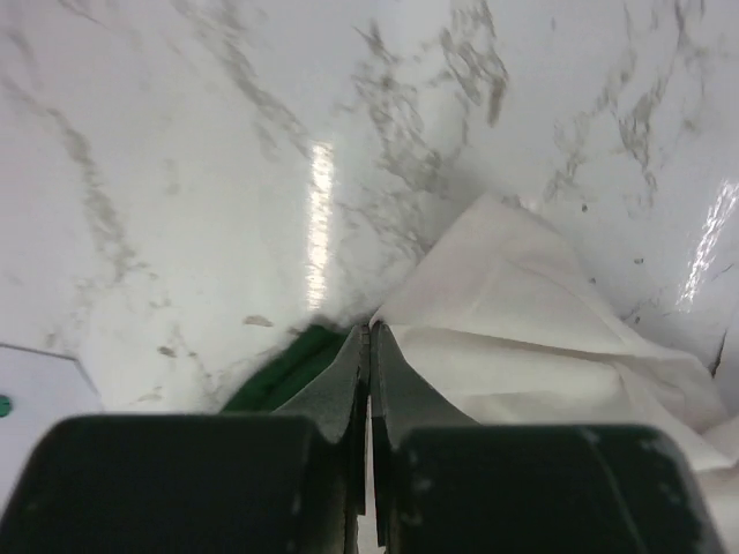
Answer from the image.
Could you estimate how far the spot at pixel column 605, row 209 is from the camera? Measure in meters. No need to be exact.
0.21
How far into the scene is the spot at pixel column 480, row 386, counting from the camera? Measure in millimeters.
231
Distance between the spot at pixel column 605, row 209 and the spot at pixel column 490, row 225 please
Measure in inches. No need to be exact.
2
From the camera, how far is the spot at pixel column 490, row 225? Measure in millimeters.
212
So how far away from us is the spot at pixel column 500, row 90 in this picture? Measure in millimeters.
194
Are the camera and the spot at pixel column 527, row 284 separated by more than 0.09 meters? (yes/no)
yes
